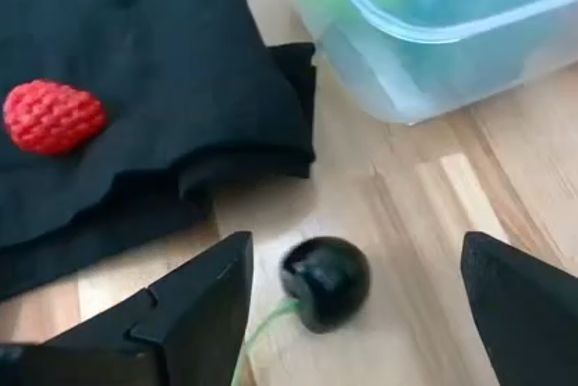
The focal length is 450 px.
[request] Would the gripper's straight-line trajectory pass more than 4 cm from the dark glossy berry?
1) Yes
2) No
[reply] 2
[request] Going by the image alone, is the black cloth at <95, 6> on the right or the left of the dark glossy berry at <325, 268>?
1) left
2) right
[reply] 1
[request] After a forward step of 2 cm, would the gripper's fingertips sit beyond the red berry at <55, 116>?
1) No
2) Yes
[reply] 1
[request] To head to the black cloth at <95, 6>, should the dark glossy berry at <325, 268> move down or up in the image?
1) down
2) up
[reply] 2
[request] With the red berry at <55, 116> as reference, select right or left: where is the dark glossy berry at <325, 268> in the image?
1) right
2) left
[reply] 1
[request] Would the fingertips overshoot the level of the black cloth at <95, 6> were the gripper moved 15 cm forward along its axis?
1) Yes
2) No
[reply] 1
